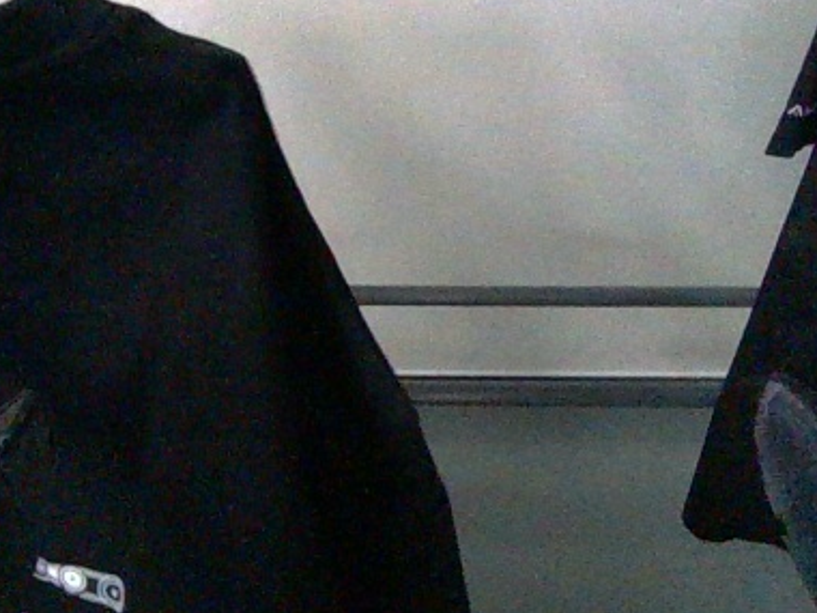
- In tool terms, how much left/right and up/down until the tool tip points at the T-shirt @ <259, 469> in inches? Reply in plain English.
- 1.0 inches to the left and 4.7 inches down, roughly.
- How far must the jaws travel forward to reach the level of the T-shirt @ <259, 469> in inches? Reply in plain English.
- Approximately 4.0 inches.
